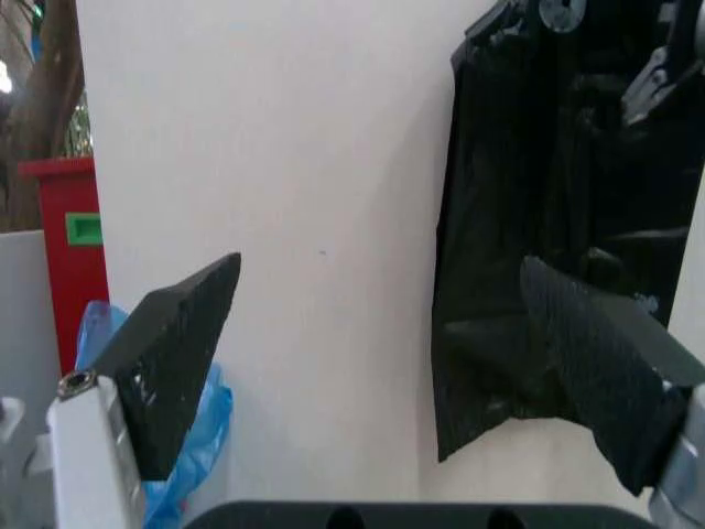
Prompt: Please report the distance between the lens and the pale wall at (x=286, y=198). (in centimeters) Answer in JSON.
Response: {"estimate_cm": 45.7}

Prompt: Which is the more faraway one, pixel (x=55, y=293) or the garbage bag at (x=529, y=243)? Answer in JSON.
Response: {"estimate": "pixel (x=55, y=293)"}

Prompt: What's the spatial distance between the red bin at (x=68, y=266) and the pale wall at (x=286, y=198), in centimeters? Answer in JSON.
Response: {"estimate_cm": 40.8}

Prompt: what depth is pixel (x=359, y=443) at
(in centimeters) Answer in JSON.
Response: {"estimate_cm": 52.0}

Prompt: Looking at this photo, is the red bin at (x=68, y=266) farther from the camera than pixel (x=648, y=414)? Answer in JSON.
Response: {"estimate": true}

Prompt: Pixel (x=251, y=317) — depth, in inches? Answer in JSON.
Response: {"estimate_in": 18.8}

